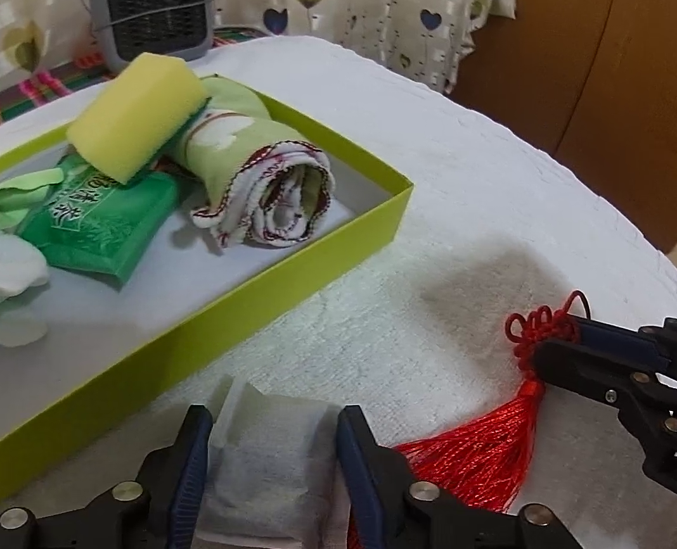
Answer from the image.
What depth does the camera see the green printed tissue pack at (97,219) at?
Roughly 131 mm.
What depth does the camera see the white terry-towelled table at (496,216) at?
Roughly 210 mm.
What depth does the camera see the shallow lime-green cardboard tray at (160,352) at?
Roughly 97 mm.
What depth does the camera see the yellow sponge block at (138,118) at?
Roughly 140 mm.
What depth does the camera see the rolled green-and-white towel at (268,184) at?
Roughly 138 mm.
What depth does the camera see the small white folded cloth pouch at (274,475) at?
Roughly 98 mm.
